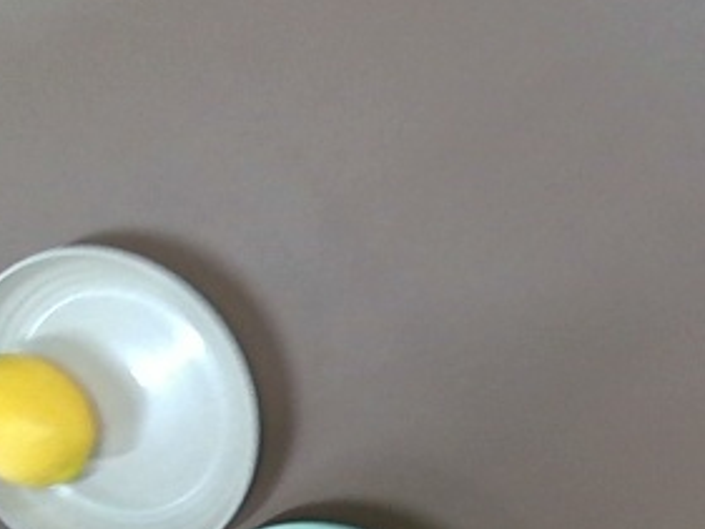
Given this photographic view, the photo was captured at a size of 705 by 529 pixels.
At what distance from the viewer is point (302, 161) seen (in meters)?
0.553

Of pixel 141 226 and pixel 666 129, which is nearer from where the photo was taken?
pixel 666 129

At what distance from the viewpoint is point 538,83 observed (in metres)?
0.504

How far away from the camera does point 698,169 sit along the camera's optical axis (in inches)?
19.07

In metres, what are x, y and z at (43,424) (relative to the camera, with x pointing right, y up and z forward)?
(-0.172, -0.092, 0.574)

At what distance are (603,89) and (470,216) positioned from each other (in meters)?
0.098

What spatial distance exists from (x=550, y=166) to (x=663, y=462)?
0.174 meters

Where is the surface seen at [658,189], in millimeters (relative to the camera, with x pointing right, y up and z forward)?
(160, 39, 493)

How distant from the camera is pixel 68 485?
0.624 metres

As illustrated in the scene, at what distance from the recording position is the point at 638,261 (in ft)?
1.646

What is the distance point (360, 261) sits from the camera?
1.809 ft

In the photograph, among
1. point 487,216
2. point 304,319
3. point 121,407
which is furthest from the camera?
point 121,407

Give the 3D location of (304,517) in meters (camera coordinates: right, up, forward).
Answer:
(-0.027, -0.152, 0.586)

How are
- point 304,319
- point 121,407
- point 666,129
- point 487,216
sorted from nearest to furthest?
1. point 666,129
2. point 487,216
3. point 304,319
4. point 121,407

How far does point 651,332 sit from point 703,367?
0.034 meters

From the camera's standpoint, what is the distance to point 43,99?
0.597 metres

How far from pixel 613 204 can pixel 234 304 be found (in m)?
0.226

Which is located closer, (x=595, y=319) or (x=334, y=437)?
(x=595, y=319)

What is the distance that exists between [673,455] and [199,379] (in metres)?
0.276

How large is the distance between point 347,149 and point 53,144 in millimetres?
180

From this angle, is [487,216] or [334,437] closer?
[487,216]

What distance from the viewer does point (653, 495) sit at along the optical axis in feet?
1.698

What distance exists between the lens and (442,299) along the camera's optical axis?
21.23 inches
